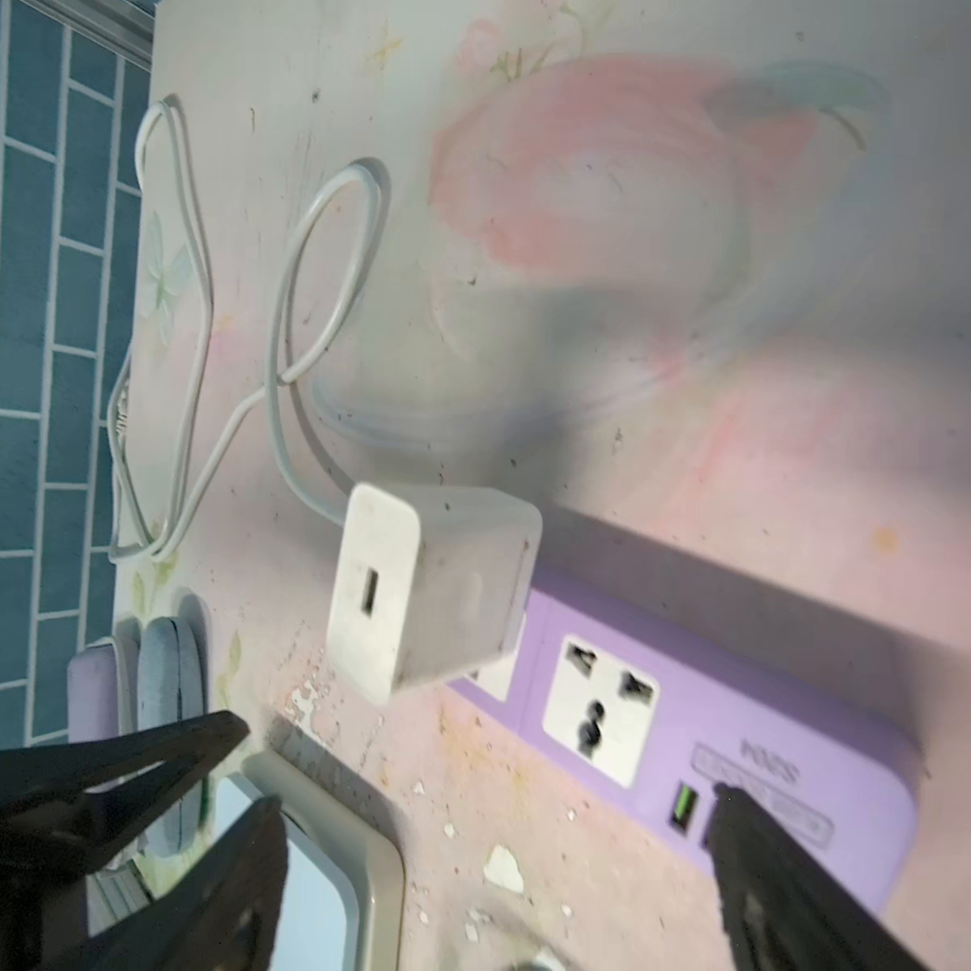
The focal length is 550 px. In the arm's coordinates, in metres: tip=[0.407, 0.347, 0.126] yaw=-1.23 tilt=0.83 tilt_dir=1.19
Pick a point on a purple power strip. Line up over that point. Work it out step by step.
Purple power strip: pixel (745, 730)
Spot straight below the gripper: (670, 703)
Gap right in the image ≈ 0.020 m
Gap up in the image ≈ -0.004 m
Image right, in the arm's axes = (cos(yaw), sin(yaw)) = (cos(-1.23), sin(-1.23)) = (0.334, -0.942)
Image up, in the arm's axes = (-sin(yaw), cos(yaw)) = (0.942, 0.334)
Move = gap right · image right + gap up · image up = 0.020 · (0.334, -0.942) + (-0.004) · (0.942, 0.334) = (0.003, -0.020) m
New position = tip + move = (0.407, 0.347) + (0.003, -0.020) = (0.410, 0.327) m
Length of the move = √(0.003² + (-0.020)²) = 0.02022 m
Lined up to begin with (within 0.02 m)? 0.02022 ≥ 0.02, so no
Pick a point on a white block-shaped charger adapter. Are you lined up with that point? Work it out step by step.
White block-shaped charger adapter: pixel (438, 554)
Spot straight below the gripper: (670, 703)
Gap right in the image ≈ -0.043 m
Gap up in the image ≈ 0.040 m
Image right, in the arm's axes = (cos(yaw), sin(yaw)) = (cos(-1.23), sin(-1.23)) = (0.334, -0.942)
Image up, in the arm's axes = (-sin(yaw), cos(yaw)) = (0.942, 0.334)
Move = gap right · image right + gap up · image up = -0.043 · (0.334, -0.942) + 0.040 · (0.942, 0.334) = (0.023, 0.054) m
New position = tip + move = (0.407, 0.347) + (0.023, 0.054) = (0.430, 0.401) m
Length of the move = √(0.023² + 0.054²) = 0.059 m
Lined up (within 0.02 m)? 0.059 ≥ 0.02, so no
